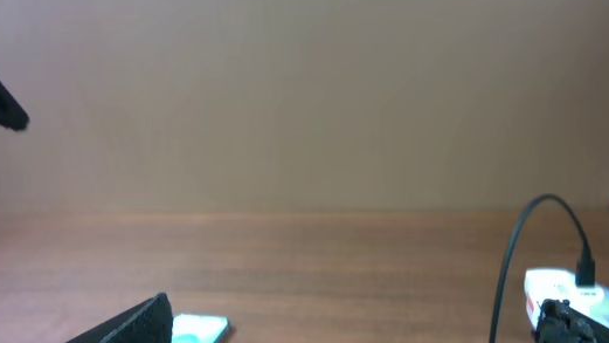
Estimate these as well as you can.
The forward distance from the fingertips along the gripper's pointing direction to the phone seen at [199, 330] is 0.22 m.
The left-right offset of the phone seen at [199, 330] with respect to the end effector is 0.16 m to the left.
Aligning the fingers with the phone seen at [199, 330], as seen in the wrist camera, takes a vertical move of 0.23 m down.
